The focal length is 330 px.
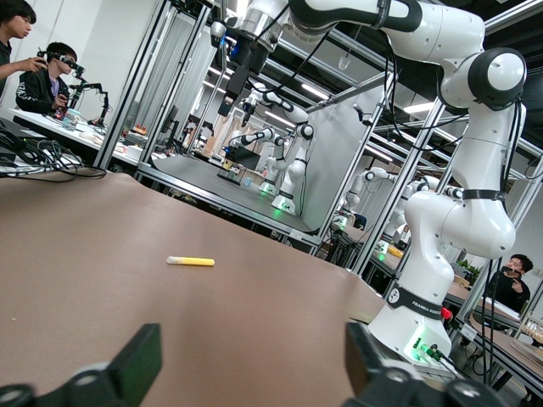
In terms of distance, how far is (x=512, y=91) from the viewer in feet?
2.012

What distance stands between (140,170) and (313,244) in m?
1.118

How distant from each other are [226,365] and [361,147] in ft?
6.053

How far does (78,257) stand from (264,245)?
0.775 meters

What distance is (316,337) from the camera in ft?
2.229

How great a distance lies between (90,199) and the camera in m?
0.896

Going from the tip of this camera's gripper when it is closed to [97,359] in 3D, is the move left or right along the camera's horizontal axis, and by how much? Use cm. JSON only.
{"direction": "left", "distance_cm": 19.2}

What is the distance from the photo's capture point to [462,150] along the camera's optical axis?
69.3 cm

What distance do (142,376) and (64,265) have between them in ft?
1.622

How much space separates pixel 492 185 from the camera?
0.653 meters

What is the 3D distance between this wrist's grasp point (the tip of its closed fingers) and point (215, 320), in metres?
0.442

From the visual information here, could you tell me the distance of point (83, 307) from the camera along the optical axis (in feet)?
1.478

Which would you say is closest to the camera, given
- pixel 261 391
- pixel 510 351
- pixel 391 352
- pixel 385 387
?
pixel 385 387

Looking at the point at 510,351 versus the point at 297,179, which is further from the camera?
the point at 297,179

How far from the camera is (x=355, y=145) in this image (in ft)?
7.116

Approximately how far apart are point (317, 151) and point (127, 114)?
185.6 cm

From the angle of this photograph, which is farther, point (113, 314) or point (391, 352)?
point (391, 352)

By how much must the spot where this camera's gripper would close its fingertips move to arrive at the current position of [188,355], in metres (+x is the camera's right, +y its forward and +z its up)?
(-0.107, 0.285, -0.142)

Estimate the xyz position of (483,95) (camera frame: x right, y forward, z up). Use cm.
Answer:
(40.6, 63.2, 21.7)

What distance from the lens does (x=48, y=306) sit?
42.2 cm

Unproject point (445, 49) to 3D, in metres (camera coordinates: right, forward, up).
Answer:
(0.346, 0.658, 0.318)

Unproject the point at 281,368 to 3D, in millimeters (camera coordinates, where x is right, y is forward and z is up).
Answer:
(11, 518, -255)

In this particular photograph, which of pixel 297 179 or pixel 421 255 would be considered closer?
pixel 421 255

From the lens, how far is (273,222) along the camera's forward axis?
2.002 meters

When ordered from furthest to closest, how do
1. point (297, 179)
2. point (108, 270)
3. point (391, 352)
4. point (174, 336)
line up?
point (297, 179) > point (391, 352) > point (108, 270) > point (174, 336)

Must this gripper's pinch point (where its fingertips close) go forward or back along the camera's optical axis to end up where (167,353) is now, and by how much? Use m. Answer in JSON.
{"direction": "forward", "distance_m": 0.270}

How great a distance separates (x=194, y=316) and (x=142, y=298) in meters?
0.092
